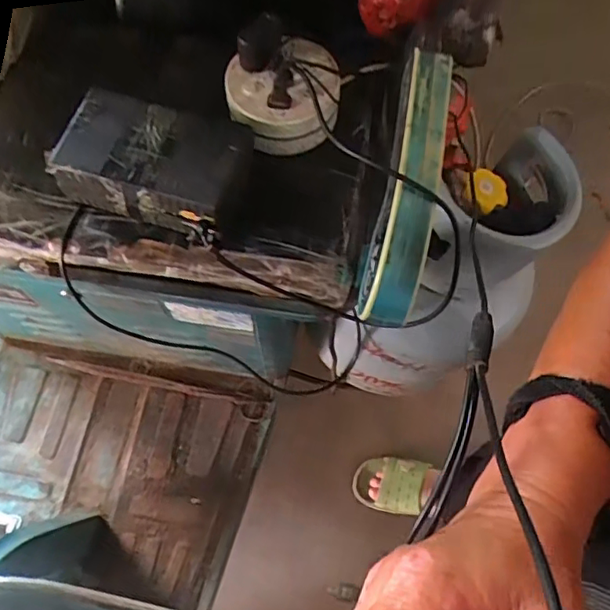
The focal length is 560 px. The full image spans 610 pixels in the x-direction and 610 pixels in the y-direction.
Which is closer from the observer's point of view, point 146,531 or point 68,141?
point 68,141

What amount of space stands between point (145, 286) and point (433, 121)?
37.0cm

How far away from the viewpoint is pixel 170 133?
1.944 ft

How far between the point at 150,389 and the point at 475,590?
2.604 ft

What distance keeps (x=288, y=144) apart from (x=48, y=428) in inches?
24.12

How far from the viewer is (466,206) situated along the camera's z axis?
0.658 m

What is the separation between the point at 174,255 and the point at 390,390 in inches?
16.27

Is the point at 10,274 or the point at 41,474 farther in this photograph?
the point at 41,474

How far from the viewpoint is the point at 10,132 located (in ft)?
2.147

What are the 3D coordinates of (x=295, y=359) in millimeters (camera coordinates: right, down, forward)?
(-15, 90, 917)

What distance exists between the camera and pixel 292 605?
3.340ft

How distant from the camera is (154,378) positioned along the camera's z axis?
925 mm

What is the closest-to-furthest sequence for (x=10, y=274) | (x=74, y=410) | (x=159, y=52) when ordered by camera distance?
(x=10, y=274) < (x=159, y=52) < (x=74, y=410)

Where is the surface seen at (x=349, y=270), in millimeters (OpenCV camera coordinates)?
(48, -38, 606)

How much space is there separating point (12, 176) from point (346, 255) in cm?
39.3

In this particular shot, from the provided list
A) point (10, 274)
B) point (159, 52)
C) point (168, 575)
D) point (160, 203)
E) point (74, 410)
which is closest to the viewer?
point (160, 203)

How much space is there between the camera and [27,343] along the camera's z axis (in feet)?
3.100

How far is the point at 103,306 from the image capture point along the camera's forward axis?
716mm

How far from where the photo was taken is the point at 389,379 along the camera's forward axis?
0.822 meters

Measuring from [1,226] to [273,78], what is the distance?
344 millimetres

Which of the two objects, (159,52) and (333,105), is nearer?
(333,105)

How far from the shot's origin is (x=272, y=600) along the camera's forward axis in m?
1.018

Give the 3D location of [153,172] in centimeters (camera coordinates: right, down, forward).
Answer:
(-15.3, -13.4, 56.5)
